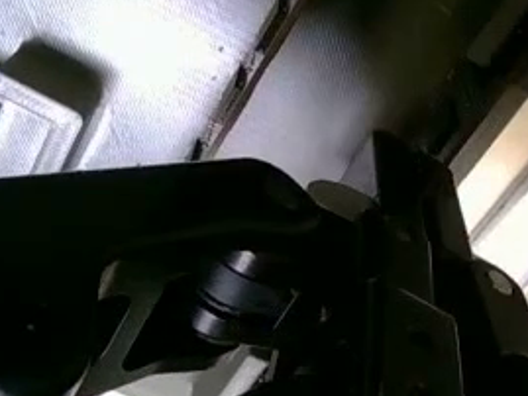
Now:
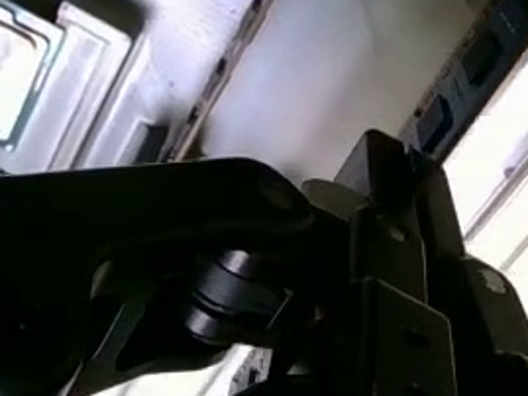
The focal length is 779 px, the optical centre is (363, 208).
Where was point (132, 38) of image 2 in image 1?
[86, 114]
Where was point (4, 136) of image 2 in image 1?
out of view
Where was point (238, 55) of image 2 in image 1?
[218, 139]
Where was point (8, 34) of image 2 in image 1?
out of view
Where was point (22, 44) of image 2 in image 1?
out of view
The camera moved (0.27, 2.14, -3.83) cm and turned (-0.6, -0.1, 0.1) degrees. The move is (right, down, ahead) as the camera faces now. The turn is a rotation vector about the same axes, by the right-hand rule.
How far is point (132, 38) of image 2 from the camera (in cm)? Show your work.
Same point in image 1: (86, 114)
Lens distortion: small
Without the rotation = (86, 114) rotated by (0.6, 0.1, -0.1) degrees = (87, 106)
Disparity in y = 106 − 38 = 68 px
Pixels from centre = 106 − 208 = -102 px
Depth = (focal length × move down − pixels from centre × move ahead) ÷ disparity = (779 × 2.14 − (-102) × (-3.83)) ÷ 68 = (1667.06 − 390.66) ÷ 68 = 1276.4 ÷ 68 = 18.8 cm
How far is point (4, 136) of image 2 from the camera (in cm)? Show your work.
Same point in image 1: out of view, so can't triangulate
Depth ≈ 19.1 cm
